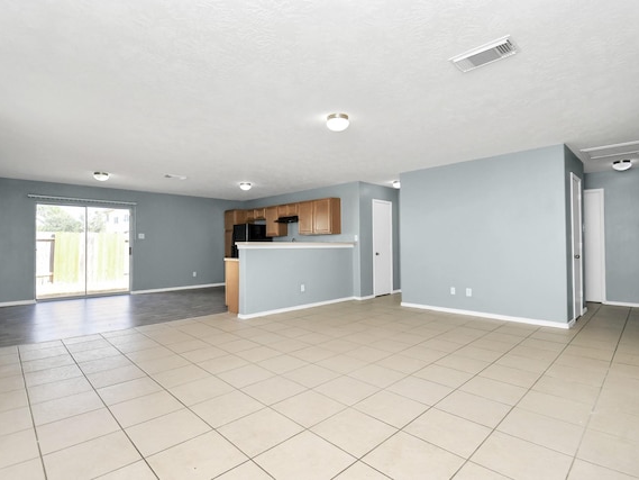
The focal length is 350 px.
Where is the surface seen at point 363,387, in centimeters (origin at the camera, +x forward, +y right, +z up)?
(274, 34, -117)

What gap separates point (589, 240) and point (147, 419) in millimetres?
7552

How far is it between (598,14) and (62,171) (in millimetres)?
7325

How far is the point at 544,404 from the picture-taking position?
8.09 feet

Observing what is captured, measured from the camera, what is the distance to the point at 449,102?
3.25m

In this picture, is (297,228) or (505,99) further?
(297,228)

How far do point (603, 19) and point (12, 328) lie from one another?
697 centimetres

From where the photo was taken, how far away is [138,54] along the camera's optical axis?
2336mm

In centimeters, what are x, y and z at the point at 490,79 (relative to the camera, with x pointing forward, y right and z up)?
(279, 136, 128)

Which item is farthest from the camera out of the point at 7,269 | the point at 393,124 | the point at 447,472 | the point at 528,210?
the point at 7,269

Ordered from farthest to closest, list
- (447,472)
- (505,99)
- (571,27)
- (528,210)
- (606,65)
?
1. (528,210)
2. (505,99)
3. (606,65)
4. (571,27)
5. (447,472)

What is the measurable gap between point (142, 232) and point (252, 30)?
7339mm

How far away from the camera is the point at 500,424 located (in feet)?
7.18

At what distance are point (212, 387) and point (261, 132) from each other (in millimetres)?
2759

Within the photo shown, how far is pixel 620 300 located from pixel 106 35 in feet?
26.6

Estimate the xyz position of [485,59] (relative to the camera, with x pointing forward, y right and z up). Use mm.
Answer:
(2482, 1179, 1285)

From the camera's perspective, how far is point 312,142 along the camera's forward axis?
4.44 meters

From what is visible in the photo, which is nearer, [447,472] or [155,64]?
[447,472]

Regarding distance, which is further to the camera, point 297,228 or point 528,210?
point 297,228

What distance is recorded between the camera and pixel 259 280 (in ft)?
18.1

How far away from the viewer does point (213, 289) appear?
894 cm

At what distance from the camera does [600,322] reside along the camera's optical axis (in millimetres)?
4944

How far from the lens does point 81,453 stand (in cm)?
186
